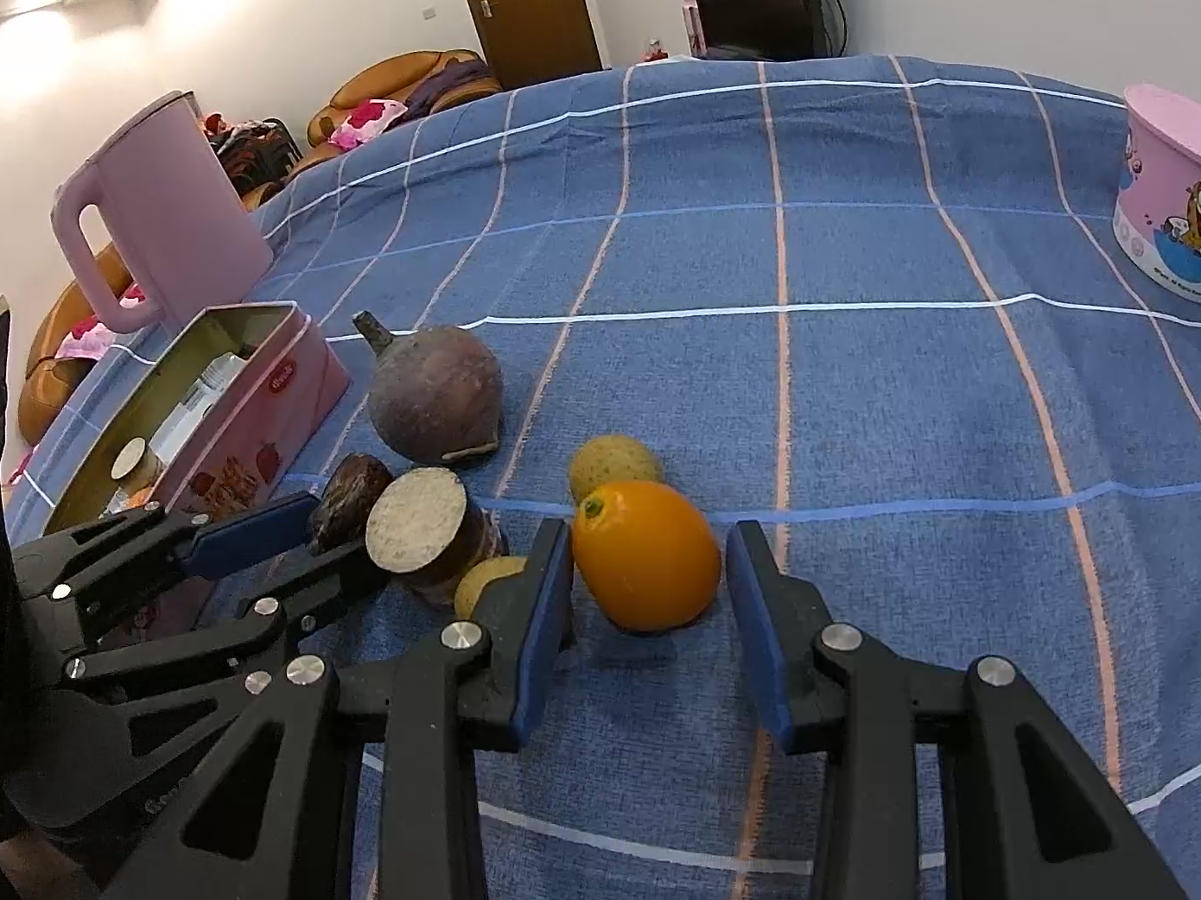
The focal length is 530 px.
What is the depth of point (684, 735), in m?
0.105
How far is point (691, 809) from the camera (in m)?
0.092
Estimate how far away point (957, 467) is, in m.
0.135
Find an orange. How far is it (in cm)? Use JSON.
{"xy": [646, 553], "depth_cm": 10.9}
